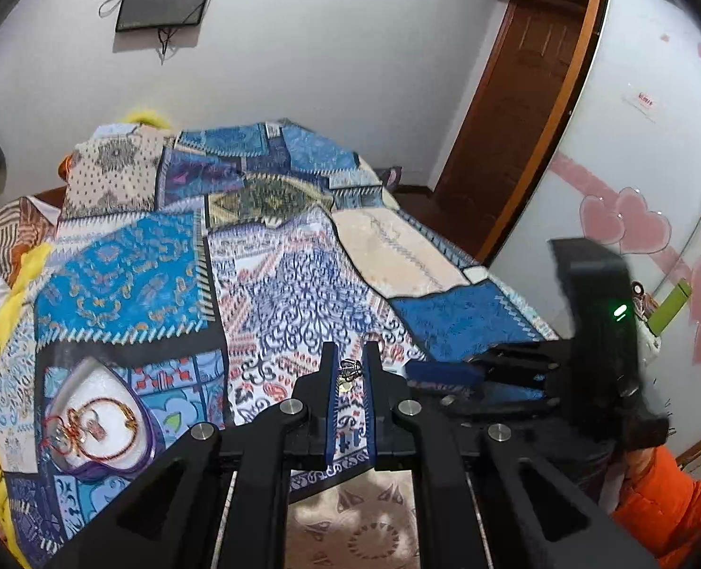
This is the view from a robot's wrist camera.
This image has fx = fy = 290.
### Tell me how far it is between the point at (131, 439) and the point at (326, 146). [cm] Return JSON.
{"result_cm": 79.2}

### Estimate, in the real 3D scene, the distance from the point at (452, 102) to the point at (437, 311). [cm] Return JSON.
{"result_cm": 211.9}

### What's the camera depth reading for the point at (437, 311)? [cm] Return JSON.
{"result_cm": 30.8}

### distance from camera to the point at (452, 102)? [cm] Return JSON.
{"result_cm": 176.1}

### Check if the point at (443, 172) is closer to camera than the point at (483, 258). Return JSON.
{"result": false}

### Which object lies further away from the lens, the point at (131, 439) or the point at (326, 146)? Return JSON.
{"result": "point at (326, 146)"}

### How far off is the point at (394, 488) from whoever took this picture? [cm] Return JSON.
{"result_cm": 14.0}

